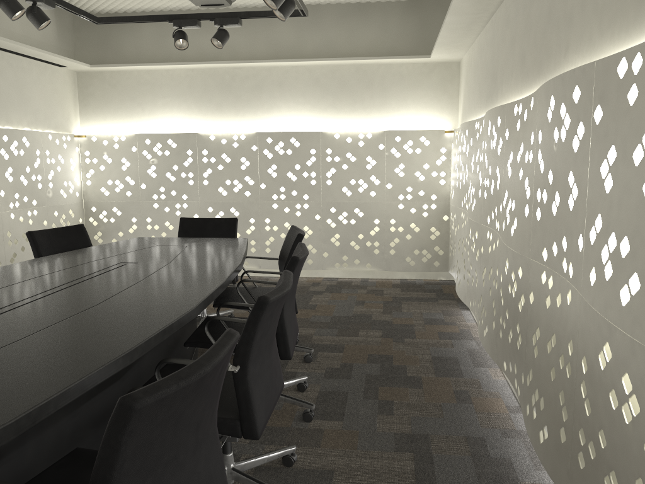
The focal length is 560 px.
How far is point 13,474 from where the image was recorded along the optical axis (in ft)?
4.82

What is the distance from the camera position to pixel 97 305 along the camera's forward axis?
1.92 m

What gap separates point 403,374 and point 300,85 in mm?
3212

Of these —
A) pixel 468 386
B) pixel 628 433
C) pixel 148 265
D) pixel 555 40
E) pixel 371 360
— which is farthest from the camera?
pixel 371 360

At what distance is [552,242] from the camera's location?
1.95 metres

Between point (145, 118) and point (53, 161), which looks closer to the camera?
point (53, 161)

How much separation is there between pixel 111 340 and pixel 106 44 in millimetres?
4713

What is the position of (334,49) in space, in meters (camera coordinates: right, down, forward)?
(0.11, -1.79, 5.18)

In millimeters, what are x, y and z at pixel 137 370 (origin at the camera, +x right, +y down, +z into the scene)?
(-704, 491, 2128)

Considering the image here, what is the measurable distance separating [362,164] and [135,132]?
2283 millimetres

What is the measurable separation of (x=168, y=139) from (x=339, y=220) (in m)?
1.81

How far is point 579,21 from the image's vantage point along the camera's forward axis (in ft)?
6.12

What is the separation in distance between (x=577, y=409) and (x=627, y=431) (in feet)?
1.19

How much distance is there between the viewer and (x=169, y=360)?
5.42 ft

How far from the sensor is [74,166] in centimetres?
549

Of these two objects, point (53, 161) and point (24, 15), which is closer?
point (24, 15)

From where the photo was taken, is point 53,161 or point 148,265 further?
point 53,161

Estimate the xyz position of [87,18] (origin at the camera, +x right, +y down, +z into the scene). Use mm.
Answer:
(-1541, -1462, 3658)

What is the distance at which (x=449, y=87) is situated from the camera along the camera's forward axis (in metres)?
5.11

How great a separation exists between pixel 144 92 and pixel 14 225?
1.79m

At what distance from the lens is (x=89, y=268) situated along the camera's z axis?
8.53 feet

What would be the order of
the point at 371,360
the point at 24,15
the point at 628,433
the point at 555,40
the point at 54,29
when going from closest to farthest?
1. the point at 628,433
2. the point at 555,40
3. the point at 371,360
4. the point at 24,15
5. the point at 54,29

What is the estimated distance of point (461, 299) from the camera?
4.16 meters
